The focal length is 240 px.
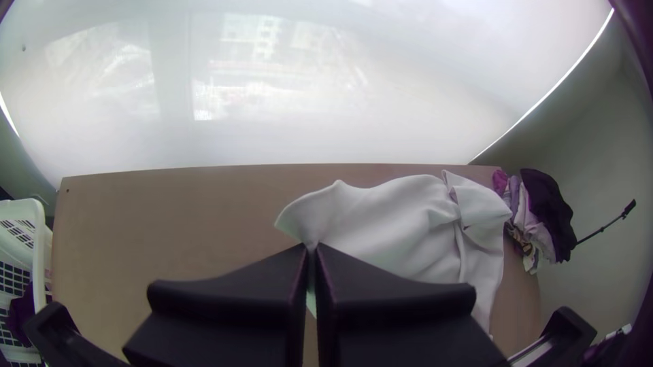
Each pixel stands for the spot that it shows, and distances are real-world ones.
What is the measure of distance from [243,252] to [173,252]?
94 mm

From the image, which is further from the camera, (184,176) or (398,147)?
(398,147)

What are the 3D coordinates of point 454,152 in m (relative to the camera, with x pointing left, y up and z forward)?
(-0.665, 0.163, 0.924)

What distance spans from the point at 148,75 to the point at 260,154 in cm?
40.4

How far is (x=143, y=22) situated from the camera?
26.4 centimetres

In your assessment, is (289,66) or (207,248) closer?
(207,248)

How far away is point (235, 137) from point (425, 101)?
1.859 ft

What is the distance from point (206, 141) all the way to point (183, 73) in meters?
0.22

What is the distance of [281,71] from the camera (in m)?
0.46

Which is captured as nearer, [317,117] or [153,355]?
[153,355]

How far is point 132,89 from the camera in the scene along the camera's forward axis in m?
0.37

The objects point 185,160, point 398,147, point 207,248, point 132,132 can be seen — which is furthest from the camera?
point 398,147

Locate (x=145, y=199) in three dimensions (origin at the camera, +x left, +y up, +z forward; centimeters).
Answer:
(23.0, -1.6, 27.1)

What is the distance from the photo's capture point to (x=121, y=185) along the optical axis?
264 mm

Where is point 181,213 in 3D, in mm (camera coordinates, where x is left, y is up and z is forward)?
(172, -34, 282)

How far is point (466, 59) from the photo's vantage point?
471mm

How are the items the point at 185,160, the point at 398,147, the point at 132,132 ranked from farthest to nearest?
the point at 398,147, the point at 185,160, the point at 132,132

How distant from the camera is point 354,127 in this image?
0.68 metres

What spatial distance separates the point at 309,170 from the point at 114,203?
31.3 cm

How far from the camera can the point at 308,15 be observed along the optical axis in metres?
0.35

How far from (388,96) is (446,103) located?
0.781 ft

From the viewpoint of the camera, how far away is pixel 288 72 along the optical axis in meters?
0.46

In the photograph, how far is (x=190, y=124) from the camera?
517mm
